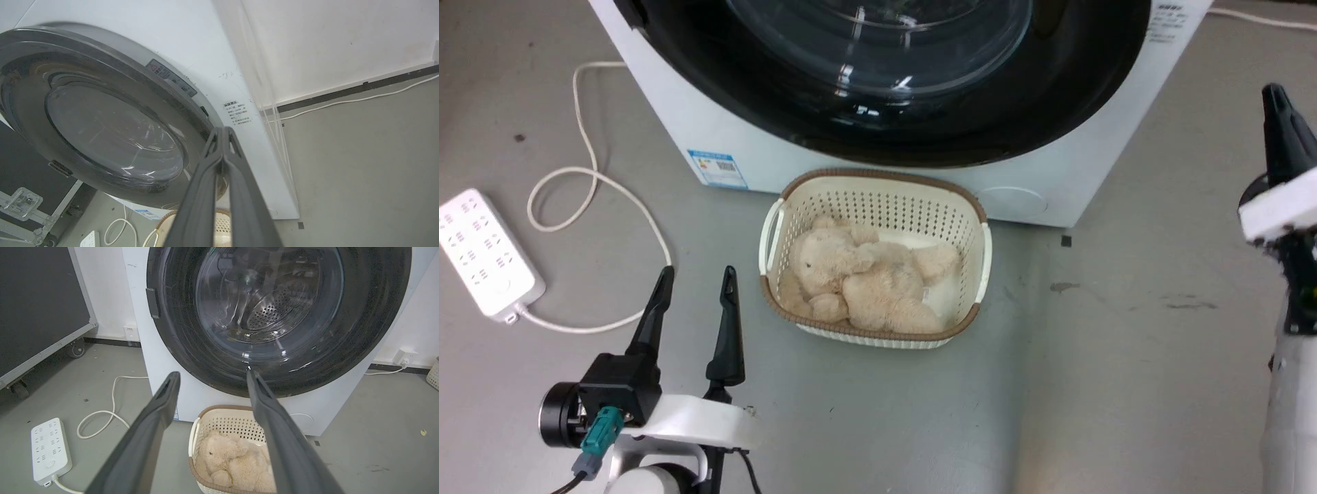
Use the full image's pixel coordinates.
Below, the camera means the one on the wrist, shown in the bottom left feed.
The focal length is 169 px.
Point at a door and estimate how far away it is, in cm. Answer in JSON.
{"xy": [191, 343], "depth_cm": 40.6}
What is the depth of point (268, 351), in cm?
45.5
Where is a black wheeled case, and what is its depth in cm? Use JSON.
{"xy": [41, 308], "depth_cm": 71.6}
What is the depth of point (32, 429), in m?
0.609
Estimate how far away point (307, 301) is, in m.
0.388
